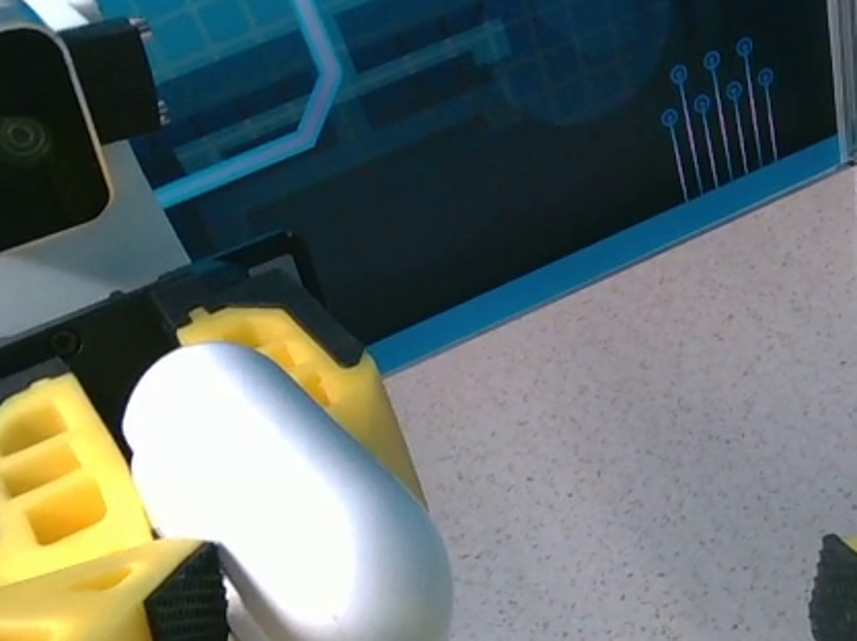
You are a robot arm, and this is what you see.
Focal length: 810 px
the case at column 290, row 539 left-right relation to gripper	Left
